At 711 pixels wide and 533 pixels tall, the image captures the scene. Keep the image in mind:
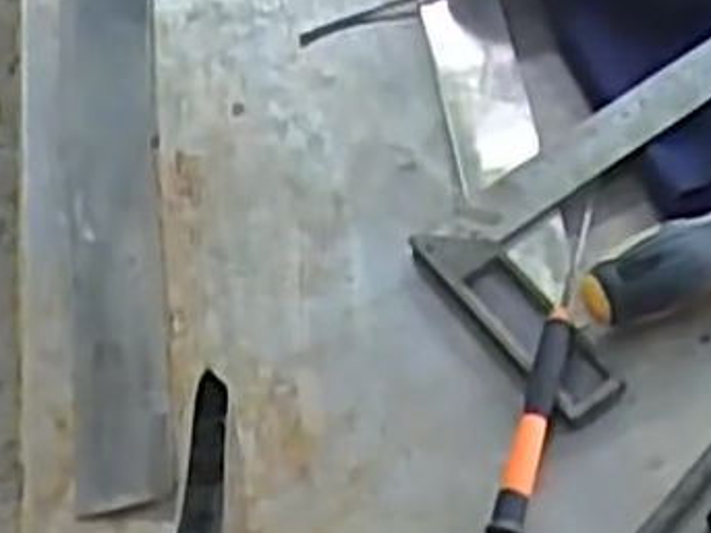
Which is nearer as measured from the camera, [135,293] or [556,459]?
[556,459]

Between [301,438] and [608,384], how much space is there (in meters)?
0.122

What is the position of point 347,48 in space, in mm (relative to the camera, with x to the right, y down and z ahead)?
(-3, -101, 725)

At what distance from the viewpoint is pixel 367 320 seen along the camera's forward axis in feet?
2.119

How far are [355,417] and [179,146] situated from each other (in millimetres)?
164

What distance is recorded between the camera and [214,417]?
610mm

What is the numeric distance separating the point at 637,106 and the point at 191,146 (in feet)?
0.645

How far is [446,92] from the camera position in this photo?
71.8cm

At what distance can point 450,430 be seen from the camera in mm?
598

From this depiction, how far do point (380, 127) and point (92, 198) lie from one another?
0.130 meters

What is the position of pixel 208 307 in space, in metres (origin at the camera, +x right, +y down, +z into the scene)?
(-0.060, 0.017, 0.649)

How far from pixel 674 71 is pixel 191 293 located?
0.232 meters

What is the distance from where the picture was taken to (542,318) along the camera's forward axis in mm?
608

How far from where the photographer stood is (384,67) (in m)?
0.718

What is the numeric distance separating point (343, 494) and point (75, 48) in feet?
0.921

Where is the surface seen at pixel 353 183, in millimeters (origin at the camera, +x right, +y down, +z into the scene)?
(0, -37, 691)

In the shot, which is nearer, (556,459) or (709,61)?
(556,459)

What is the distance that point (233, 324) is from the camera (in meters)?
0.635

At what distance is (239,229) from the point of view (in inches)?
26.45

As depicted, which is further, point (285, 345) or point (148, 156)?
point (148, 156)

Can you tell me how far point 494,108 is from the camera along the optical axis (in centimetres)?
69.2
